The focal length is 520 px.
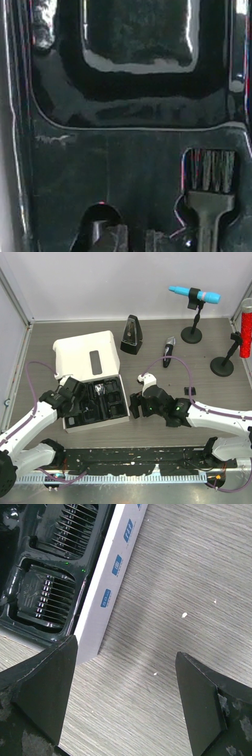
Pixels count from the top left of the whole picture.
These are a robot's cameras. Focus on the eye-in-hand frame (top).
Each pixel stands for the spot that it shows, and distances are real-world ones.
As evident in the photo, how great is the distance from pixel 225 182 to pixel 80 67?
0.05 metres

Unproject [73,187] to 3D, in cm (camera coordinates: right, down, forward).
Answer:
(-1.4, 1.7, 14.2)

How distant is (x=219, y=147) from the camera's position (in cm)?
13.7

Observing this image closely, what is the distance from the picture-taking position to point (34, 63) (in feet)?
0.46

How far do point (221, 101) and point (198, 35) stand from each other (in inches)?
0.77

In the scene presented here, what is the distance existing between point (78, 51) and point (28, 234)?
53mm

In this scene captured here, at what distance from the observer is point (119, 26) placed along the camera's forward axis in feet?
0.49

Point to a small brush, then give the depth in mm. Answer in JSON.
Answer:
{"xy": [210, 194], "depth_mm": 141}

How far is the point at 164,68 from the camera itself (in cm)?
15.0

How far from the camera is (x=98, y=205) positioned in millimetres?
143

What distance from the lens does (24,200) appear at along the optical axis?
0.471ft

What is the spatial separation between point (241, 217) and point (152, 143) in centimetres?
3.3

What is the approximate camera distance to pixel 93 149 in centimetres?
13.8

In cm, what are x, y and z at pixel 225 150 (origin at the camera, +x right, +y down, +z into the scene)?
(2.6, 0.7, 13.7)

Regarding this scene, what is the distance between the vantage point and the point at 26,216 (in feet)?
0.47
